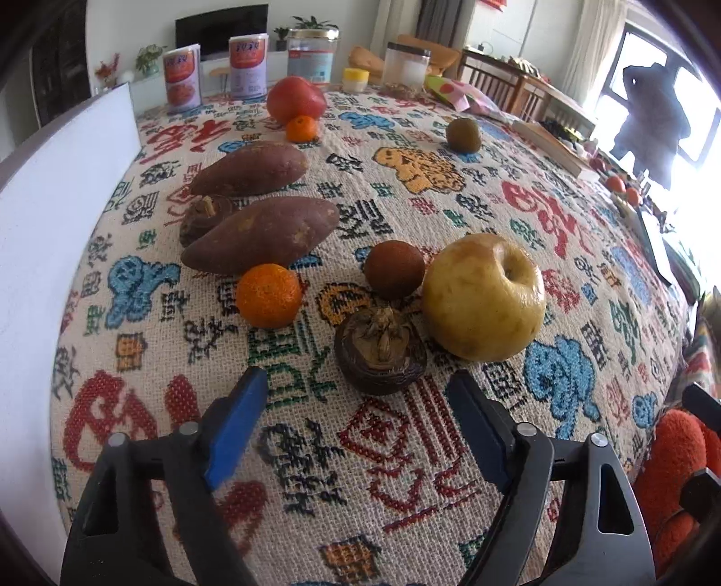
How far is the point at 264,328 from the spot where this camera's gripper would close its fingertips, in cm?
5.0

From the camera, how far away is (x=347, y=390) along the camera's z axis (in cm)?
12.2

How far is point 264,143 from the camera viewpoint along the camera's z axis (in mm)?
173

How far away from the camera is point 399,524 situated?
88mm

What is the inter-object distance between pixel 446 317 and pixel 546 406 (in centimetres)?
9.1

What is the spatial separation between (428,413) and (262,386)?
76mm

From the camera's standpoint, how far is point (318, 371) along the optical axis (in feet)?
0.413

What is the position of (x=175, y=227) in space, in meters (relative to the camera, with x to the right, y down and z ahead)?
(-0.131, -0.051, 0.166)

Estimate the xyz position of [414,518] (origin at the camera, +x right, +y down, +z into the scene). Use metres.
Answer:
(0.025, 0.094, 0.090)

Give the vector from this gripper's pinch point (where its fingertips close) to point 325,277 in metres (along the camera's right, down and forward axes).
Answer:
(-0.018, -0.046, 0.026)

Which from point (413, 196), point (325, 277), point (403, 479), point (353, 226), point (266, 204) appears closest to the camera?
point (403, 479)

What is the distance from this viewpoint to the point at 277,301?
121mm

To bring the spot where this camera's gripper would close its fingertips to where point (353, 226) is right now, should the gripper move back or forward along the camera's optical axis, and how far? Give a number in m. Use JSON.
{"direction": "forward", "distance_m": 0.056}

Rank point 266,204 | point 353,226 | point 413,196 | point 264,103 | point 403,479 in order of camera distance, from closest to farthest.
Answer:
point 403,479
point 266,204
point 353,226
point 413,196
point 264,103

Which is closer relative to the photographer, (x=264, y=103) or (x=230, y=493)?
(x=230, y=493)

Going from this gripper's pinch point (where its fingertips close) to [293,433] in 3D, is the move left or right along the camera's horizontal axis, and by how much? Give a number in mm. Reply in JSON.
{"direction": "left", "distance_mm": 27}

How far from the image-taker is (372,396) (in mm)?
122

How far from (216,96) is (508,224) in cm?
53.0

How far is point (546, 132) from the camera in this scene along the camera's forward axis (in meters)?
0.427

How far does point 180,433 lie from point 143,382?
0.219ft

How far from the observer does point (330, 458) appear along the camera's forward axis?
10.3cm

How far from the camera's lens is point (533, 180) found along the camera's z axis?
0.303 meters

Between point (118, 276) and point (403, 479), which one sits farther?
point (118, 276)

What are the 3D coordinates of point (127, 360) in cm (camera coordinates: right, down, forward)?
(-12.3, 3.3, 10.9)

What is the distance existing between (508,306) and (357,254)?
9.7cm

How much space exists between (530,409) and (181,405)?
0.589 feet

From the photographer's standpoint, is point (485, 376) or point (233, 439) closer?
point (233, 439)
